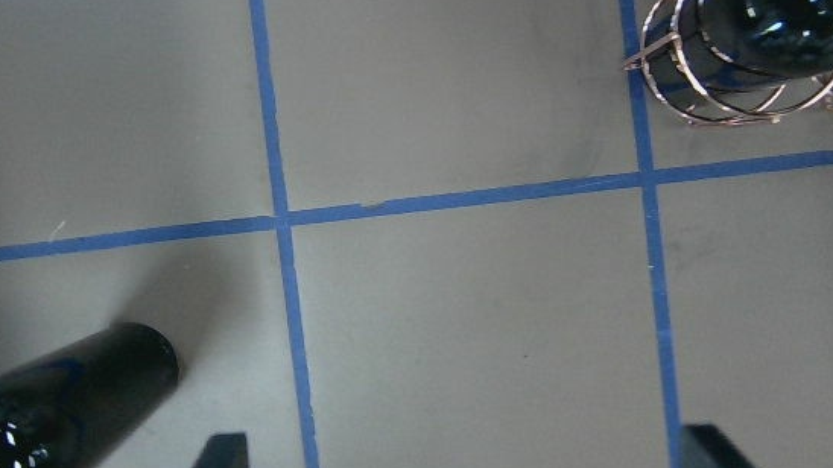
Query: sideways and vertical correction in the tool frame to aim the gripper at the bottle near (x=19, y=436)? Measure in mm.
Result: Left: 192 mm, down: 73 mm.
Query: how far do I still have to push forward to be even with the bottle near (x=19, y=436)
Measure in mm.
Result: About 160 mm.
